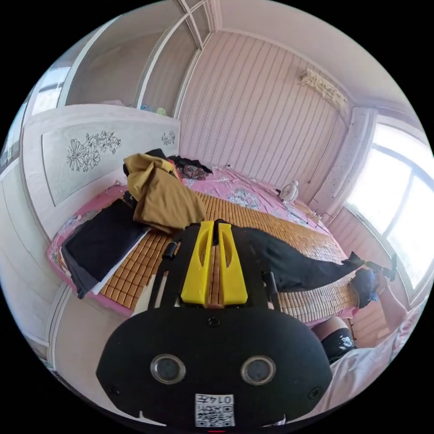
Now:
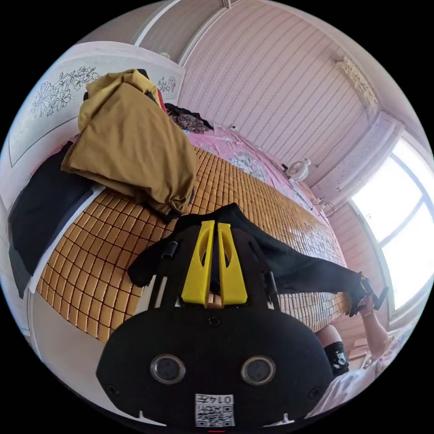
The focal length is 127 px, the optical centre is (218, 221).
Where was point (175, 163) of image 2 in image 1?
[193, 212]
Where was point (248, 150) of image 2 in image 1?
[243, 185]
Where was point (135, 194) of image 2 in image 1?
[173, 232]
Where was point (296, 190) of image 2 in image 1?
[290, 210]
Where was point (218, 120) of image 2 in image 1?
[214, 162]
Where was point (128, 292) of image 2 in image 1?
hidden
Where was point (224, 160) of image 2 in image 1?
[223, 200]
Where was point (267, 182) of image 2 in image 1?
[261, 210]
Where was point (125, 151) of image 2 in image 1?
[168, 210]
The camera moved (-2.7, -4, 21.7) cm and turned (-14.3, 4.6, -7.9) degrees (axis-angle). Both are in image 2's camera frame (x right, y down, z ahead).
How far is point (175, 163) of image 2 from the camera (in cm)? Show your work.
In image 1: (193, 212)
Lens distortion: too large to triangulate
Depth by eye ≈ 29.2 cm
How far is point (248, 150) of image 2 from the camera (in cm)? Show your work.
In image 1: (243, 185)
Lens distortion: too large to triangulate
Depth by eye ≈ 111.3 cm
